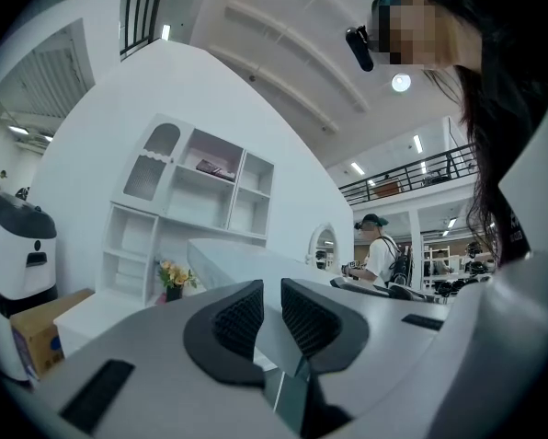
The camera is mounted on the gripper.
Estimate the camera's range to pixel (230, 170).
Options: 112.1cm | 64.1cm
112.1cm
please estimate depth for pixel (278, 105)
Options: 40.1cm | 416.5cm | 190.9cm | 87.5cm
416.5cm
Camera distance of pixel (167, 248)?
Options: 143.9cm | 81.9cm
81.9cm
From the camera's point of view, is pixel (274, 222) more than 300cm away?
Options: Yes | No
No
